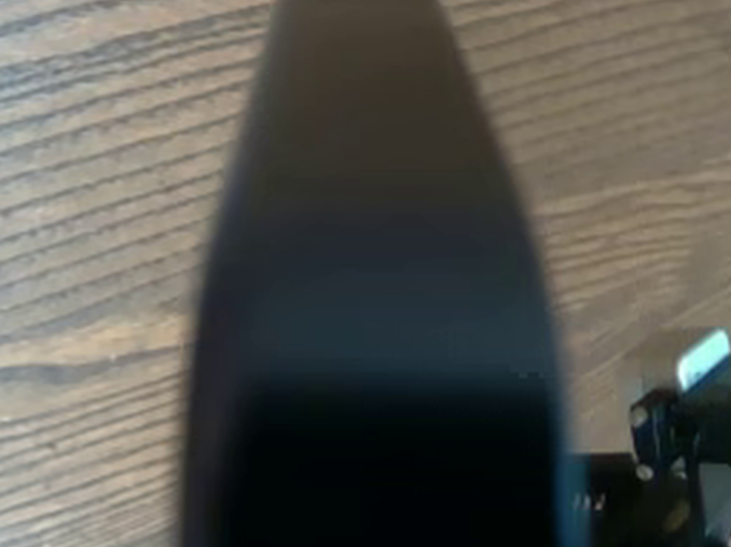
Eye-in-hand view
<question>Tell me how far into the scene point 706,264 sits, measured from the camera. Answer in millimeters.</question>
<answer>Its depth is about 526 millimeters.</answer>
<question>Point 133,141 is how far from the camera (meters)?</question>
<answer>Around 0.269 meters.</answer>
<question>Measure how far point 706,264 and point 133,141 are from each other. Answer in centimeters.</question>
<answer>approx 36.7 centimeters</answer>
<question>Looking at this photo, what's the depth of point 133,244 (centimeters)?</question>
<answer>About 27.4 centimeters.</answer>
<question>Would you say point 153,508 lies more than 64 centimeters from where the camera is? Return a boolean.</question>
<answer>False</answer>
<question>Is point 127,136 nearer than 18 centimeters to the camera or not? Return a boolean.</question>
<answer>False</answer>
